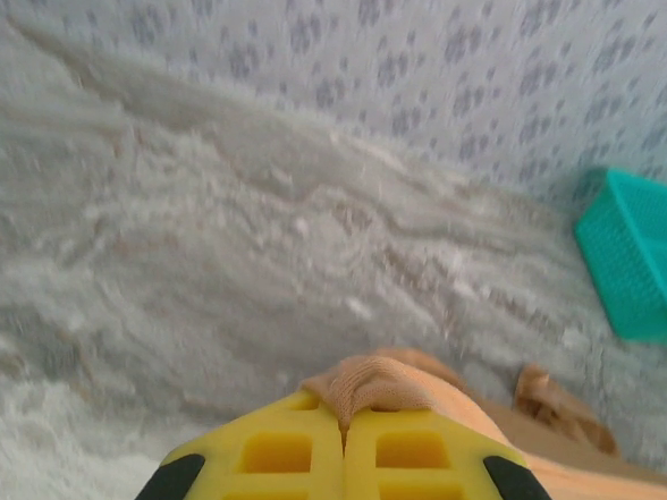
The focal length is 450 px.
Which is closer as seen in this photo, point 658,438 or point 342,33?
point 342,33

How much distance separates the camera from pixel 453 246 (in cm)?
57.9

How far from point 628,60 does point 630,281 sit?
28.3 centimetres

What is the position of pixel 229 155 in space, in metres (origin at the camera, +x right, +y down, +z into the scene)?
(-0.118, -0.107, 0.505)

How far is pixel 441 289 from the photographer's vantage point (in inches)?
20.99

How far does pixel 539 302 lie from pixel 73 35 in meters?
0.66

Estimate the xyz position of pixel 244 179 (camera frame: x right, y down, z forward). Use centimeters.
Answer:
(-9.9, -7.9, 49.6)

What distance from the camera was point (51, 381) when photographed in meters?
0.33

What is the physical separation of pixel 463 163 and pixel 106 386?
554 millimetres

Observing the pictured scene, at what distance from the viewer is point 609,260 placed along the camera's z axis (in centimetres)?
62.7

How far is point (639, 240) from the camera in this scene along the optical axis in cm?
57.4

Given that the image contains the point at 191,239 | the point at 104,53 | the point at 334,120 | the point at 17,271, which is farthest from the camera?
the point at 334,120

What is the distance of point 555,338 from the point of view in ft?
1.87

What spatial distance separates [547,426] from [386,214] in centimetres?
29.7

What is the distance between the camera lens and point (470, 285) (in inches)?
21.90

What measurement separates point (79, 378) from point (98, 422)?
3.7 cm

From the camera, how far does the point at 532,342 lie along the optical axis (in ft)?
1.80

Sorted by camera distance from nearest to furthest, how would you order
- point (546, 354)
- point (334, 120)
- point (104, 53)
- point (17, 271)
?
1. point (17, 271)
2. point (104, 53)
3. point (546, 354)
4. point (334, 120)

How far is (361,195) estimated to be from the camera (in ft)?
1.83

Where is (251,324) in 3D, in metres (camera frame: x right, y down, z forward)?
(-0.076, 0.069, 0.415)

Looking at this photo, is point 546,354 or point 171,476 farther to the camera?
point 546,354

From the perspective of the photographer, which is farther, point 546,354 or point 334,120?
point 334,120

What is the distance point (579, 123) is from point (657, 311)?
269 mm
